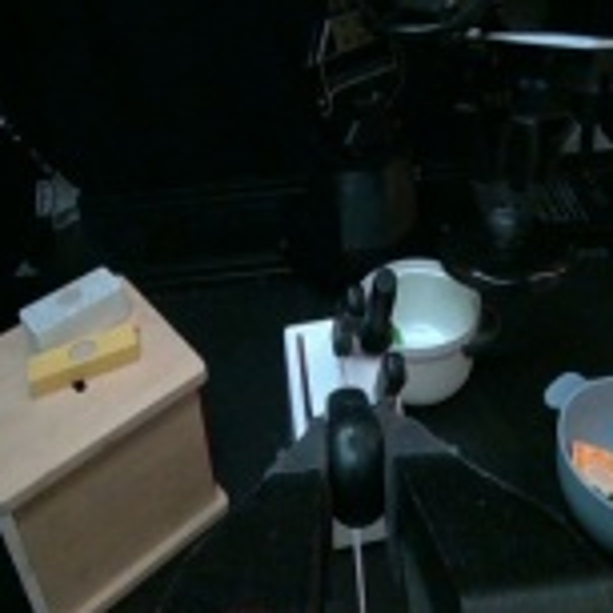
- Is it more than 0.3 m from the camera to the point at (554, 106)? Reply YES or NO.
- YES
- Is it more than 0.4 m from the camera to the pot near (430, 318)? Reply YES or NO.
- YES
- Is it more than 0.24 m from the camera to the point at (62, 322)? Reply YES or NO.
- YES
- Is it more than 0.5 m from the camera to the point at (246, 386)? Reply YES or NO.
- YES
